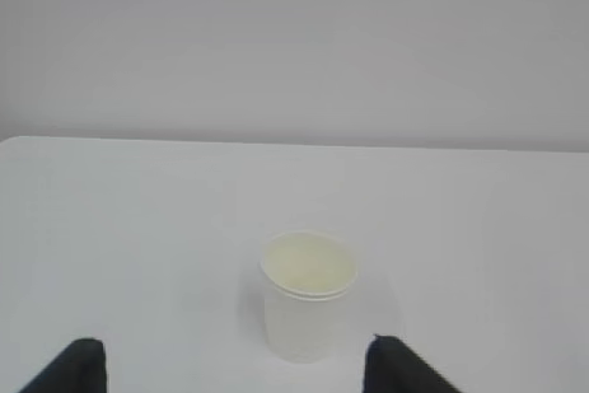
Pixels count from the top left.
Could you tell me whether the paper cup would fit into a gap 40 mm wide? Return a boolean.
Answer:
false
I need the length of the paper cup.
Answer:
approximately 101 mm
